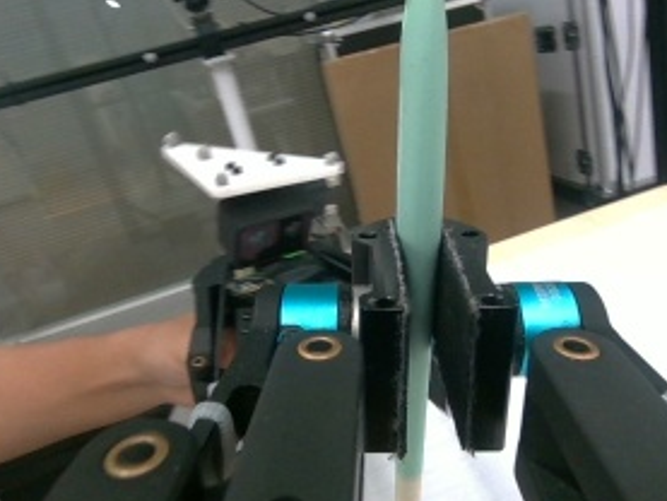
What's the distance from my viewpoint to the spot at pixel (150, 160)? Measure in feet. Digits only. 7.9
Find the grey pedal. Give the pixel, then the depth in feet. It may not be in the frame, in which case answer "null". null
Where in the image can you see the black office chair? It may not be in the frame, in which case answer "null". null
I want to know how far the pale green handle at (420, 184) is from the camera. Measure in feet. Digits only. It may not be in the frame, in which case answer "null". 0.3
